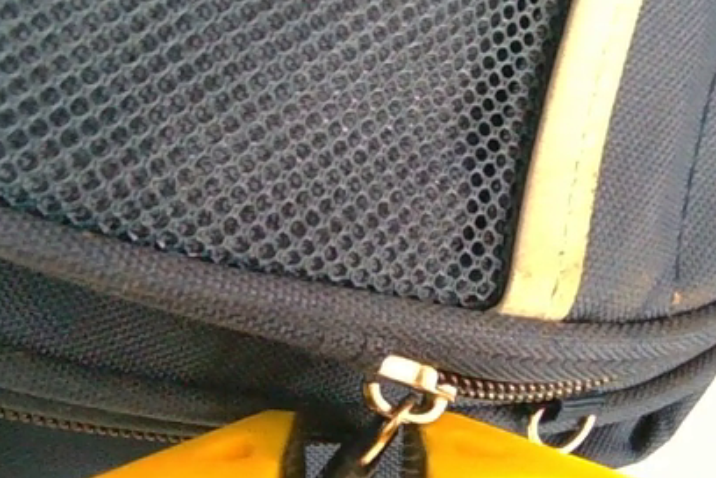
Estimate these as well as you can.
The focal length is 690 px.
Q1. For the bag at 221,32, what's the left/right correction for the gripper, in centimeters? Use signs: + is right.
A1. -1.4

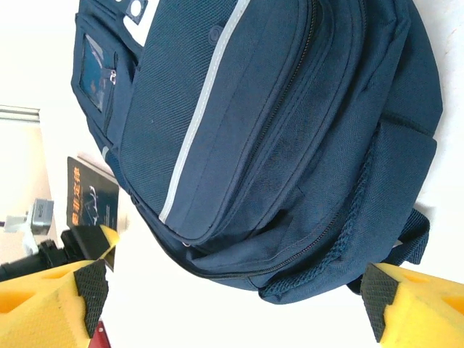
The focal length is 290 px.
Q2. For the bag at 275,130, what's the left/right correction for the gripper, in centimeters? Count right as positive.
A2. 2.6

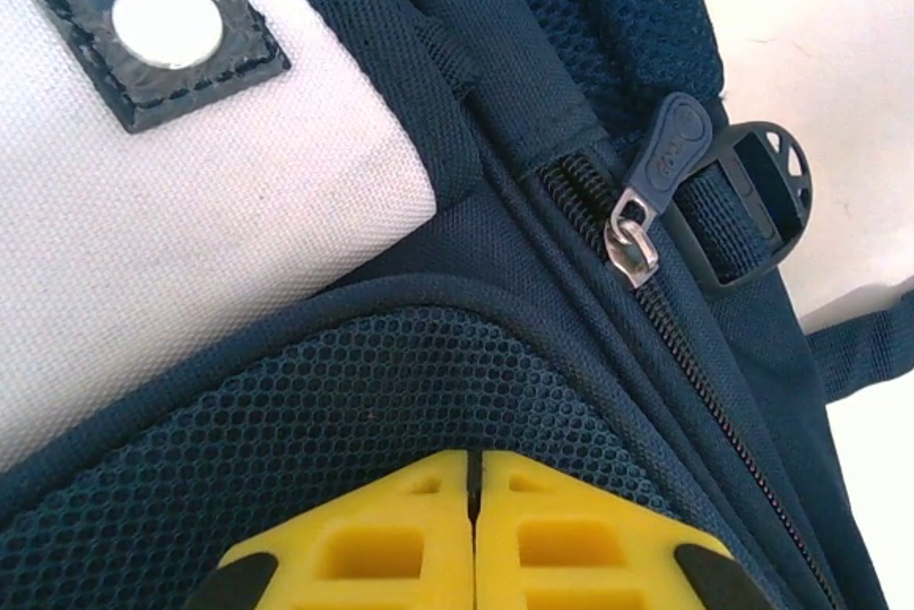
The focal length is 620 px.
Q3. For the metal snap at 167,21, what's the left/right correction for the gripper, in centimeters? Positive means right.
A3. -4.2

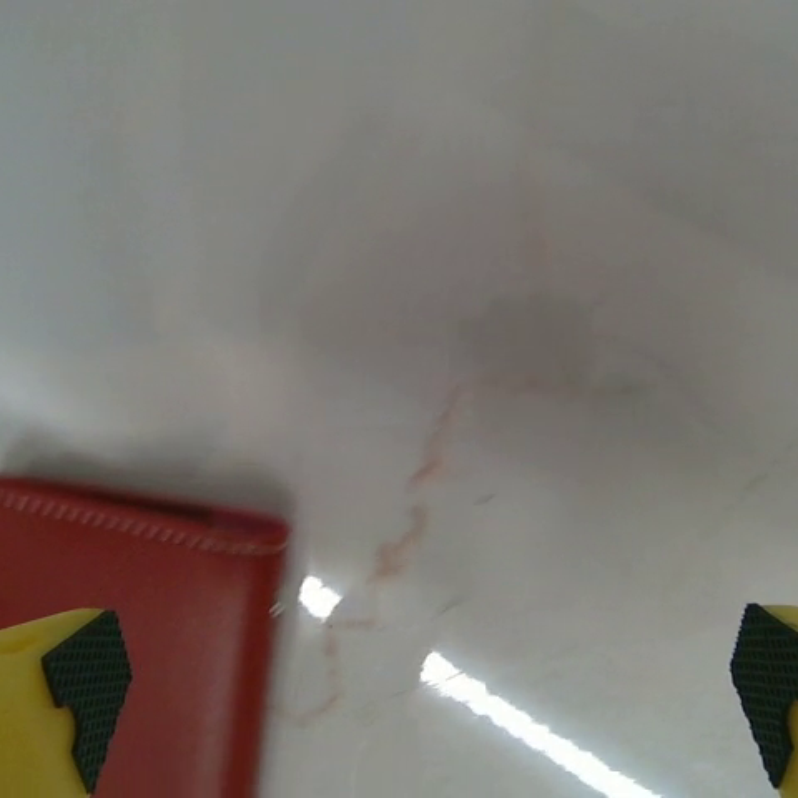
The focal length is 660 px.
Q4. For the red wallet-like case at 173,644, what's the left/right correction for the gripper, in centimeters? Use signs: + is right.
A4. -5.4

